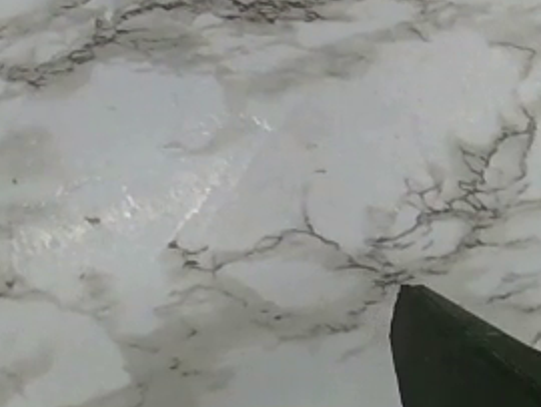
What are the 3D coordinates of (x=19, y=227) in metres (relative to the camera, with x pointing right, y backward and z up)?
(-0.100, -0.304, -0.010)

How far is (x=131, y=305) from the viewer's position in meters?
0.30

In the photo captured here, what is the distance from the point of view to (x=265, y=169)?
1.017 feet

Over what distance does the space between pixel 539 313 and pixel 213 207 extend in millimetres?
131

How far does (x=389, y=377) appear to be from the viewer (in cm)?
30.7

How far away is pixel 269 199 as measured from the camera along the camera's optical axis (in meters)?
0.31

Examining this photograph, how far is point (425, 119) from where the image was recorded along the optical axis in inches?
12.35

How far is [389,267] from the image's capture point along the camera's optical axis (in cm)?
31.0

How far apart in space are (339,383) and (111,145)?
0.422 feet

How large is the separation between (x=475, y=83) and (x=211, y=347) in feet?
0.48

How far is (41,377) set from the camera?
0.989 feet

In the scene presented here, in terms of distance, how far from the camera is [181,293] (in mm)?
306

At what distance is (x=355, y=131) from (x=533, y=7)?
85 millimetres

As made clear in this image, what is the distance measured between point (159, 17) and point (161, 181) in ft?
0.22

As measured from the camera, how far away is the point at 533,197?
0.31 metres

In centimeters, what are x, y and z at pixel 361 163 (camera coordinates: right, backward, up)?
(3.5, -31.2, 1.6)

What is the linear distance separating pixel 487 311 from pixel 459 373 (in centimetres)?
20.2

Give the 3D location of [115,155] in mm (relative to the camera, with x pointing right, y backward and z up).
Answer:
(-62, -308, 19)
